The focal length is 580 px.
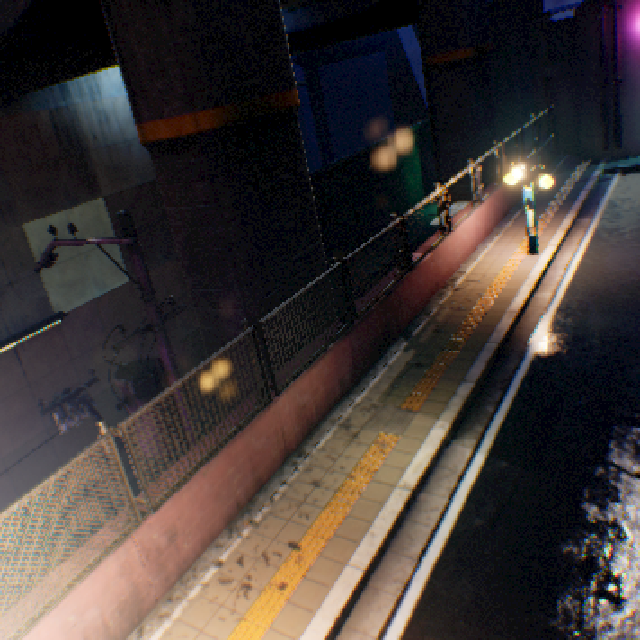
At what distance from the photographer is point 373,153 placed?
38.6 m

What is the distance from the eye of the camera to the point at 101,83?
18.0 metres

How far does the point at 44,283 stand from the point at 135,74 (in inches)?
392

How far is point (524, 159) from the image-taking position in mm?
19413

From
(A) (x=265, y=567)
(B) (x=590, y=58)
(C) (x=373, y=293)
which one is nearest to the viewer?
(A) (x=265, y=567)

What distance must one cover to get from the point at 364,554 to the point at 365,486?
1.16 m

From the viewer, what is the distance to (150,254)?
20300 millimetres

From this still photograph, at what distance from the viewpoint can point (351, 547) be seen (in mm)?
7053

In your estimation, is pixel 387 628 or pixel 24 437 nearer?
pixel 387 628

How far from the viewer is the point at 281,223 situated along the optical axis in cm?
1101

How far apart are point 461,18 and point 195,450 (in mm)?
17455

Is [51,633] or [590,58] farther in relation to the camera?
[590,58]

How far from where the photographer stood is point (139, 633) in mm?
6425

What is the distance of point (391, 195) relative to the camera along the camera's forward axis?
4131cm

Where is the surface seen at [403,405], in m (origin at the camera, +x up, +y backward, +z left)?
(-1.35, -9.57, -1.33)

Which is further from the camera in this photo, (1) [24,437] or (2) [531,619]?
(1) [24,437]

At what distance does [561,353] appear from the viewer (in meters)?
10.6

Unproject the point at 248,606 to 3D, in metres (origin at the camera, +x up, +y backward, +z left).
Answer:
(-3.12, -6.54, 0.80)

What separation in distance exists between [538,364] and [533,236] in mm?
5160

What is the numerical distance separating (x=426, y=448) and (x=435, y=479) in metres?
0.47

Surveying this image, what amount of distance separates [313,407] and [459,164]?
14.7 meters

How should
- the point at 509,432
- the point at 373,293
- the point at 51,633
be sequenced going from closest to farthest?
the point at 51,633, the point at 509,432, the point at 373,293

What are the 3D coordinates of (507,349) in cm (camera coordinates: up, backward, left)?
(-50, -1100, -347)
